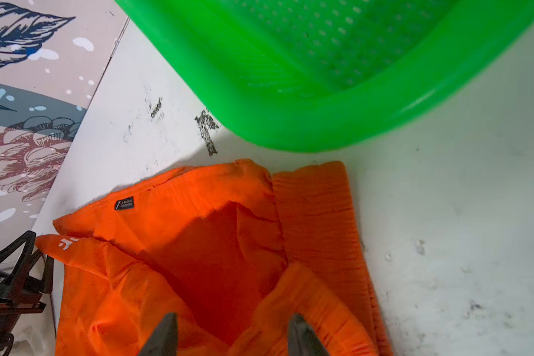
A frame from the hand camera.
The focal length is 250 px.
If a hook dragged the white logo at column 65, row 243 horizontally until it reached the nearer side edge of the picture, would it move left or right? left
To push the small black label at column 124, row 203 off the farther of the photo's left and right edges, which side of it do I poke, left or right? left
